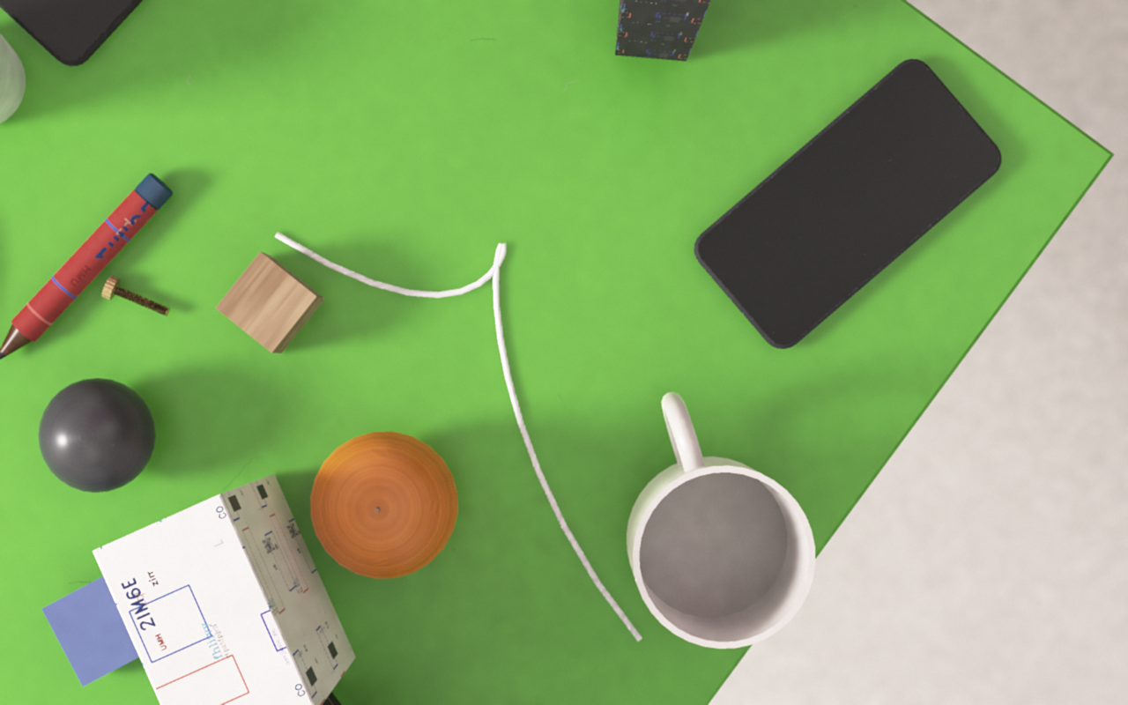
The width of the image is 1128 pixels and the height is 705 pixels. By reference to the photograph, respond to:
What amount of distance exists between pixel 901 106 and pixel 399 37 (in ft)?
0.843

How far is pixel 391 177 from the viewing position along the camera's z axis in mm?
1052

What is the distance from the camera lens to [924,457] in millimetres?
1812

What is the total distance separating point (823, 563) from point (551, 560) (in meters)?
0.800

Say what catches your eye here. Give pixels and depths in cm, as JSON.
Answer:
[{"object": "marker", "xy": [86, 263], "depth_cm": 103.6}, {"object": "bolt", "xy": [115, 289], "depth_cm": 104.4}]

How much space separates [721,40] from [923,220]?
13.8cm

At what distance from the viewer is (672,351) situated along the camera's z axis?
1.051m

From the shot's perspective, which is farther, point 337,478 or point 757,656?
point 757,656

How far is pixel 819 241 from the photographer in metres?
1.044

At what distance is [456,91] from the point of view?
1.052 m

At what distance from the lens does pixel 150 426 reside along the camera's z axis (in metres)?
1.018

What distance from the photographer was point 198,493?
105.1 cm

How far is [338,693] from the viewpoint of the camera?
1.050 metres

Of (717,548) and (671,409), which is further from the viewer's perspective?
(717,548)

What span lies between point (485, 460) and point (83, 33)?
0.974ft

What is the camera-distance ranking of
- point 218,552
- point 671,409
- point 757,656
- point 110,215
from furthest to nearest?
point 757,656 → point 110,215 → point 671,409 → point 218,552

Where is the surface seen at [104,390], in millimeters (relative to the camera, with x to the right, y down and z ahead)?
(-224, 19, 1007)

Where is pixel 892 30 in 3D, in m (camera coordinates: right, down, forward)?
(0.167, -0.164, 1.053)
